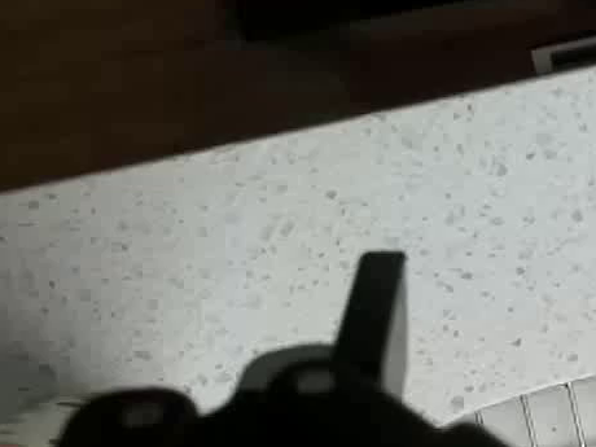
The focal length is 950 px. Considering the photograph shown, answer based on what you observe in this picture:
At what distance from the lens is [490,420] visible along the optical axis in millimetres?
533

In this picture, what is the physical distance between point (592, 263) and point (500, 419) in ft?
0.84

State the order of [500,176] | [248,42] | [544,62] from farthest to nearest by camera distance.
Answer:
[248,42]
[544,62]
[500,176]

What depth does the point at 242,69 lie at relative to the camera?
3.946 ft

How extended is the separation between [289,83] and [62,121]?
10.89 inches

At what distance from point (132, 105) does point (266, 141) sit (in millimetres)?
947

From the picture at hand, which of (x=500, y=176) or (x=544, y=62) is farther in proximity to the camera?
(x=544, y=62)

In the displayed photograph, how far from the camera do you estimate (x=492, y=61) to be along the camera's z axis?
1184 mm

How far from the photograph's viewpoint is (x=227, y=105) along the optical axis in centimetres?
121.0

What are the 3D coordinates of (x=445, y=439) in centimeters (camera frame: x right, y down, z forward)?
(1.5, 2.2, 9.7)

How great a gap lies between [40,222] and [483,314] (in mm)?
138

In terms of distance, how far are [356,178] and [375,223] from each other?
0.01 metres

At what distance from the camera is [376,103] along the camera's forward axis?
1.20 metres

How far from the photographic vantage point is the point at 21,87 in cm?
122.9

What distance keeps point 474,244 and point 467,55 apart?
927 mm

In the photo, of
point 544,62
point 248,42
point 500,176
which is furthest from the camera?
point 248,42

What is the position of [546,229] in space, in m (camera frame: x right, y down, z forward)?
(0.079, 0.002, 0.296)

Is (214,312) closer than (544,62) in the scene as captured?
Yes

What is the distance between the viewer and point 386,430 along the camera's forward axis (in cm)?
10.6

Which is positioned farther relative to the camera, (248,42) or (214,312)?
(248,42)

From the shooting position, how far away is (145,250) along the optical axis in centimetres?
30.5

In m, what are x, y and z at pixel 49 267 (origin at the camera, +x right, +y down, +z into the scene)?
(-0.073, 0.013, 0.308)

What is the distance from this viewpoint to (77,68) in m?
1.22
